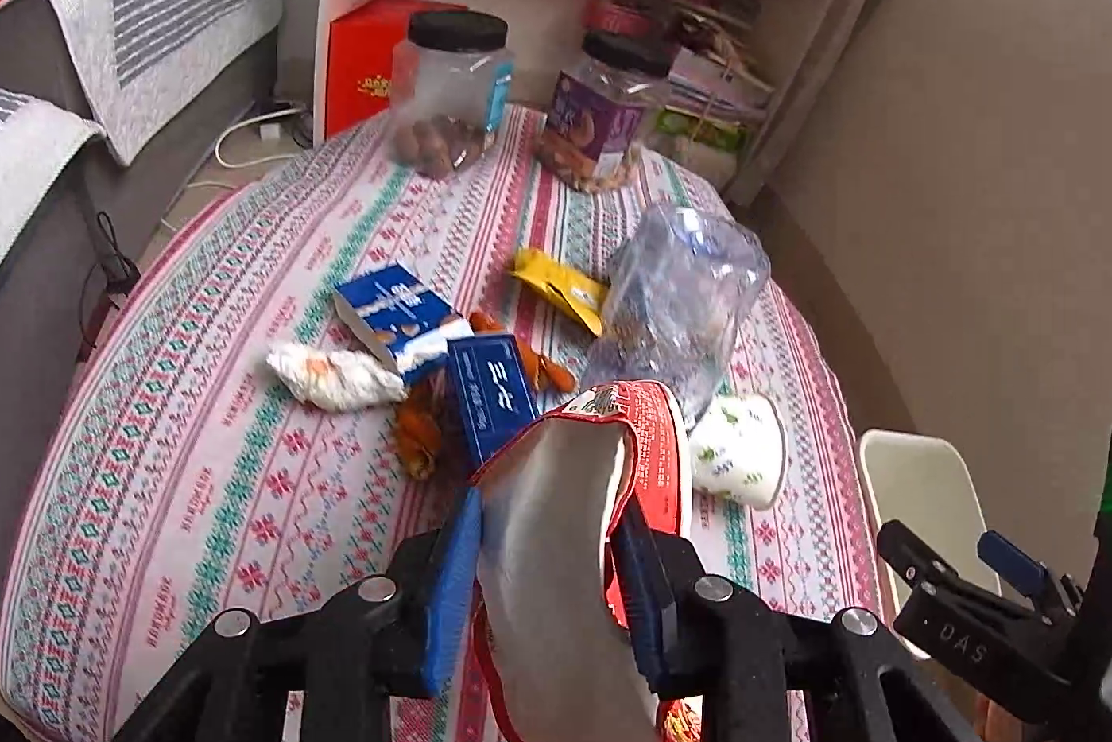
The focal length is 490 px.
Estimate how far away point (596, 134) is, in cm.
43.6
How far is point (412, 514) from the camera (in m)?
0.255
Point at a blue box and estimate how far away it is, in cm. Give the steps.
Pixel: (496, 401)
Edges: (459, 406), (529, 389)
Size in the image = √((529 - 459)² + (406 - 389)²) = 72 px
True size ≈ 3.8 cm
Depth = focal length · true size / size in the image = 490 · 3.8 / 72 = 25.9 cm
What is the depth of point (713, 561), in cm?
28.1
